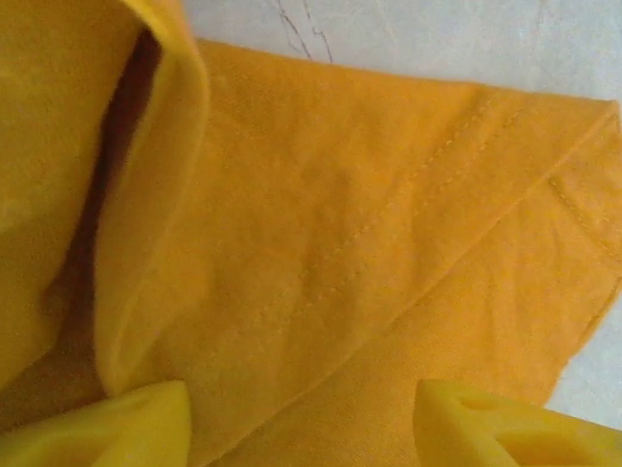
How far apart are the spot at pixel (287, 408) and the sleeve at (424, 238) in real space, point to point? Reply in plain English.
Somewhere around 4.8 centimetres.
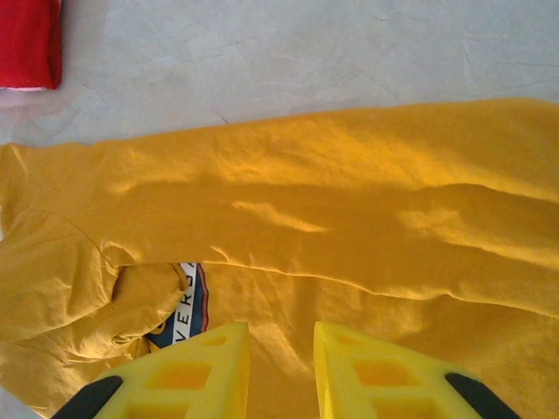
How far apart are the yellow cloth at (349, 219) and the spot at pixel (385, 362) in real space, point to point? Reply in plain English.
Somewhere around 13.5 centimetres.
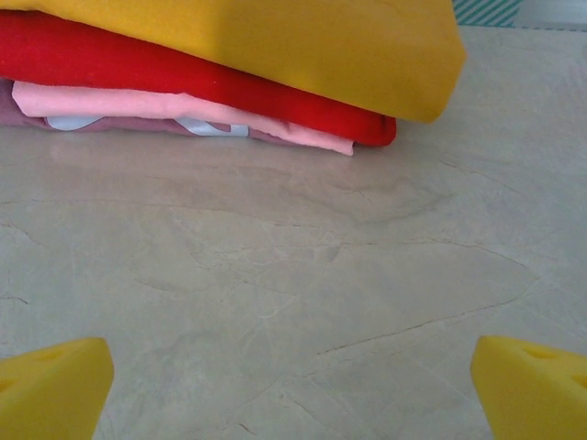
How far apart are the spot at pixel (157, 152) and the yellow shirt at (276, 38) in real space, point to point? Reply in plain English.
Somewhere around 10.5 centimetres.
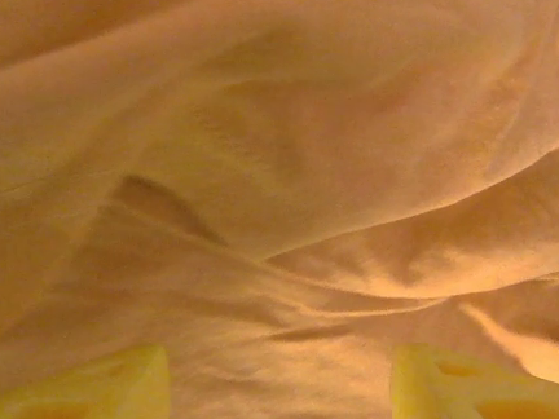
How far apart are the spot at pixel (21, 80) and the yellow shirt at (296, 126) in real space, point to point? Reply in plain English.
Somewhere around 6.0 centimetres.
